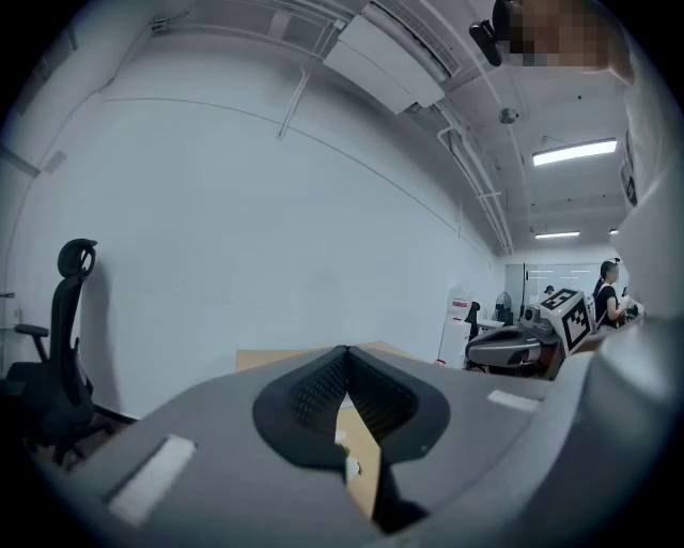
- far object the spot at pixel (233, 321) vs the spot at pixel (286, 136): spot at pixel (286, 136)
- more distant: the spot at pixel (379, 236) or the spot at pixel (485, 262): spot at pixel (485, 262)
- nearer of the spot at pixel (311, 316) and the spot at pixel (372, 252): spot at pixel (311, 316)
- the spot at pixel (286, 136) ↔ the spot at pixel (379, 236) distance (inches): 37.3
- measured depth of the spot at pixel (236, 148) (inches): 26.7
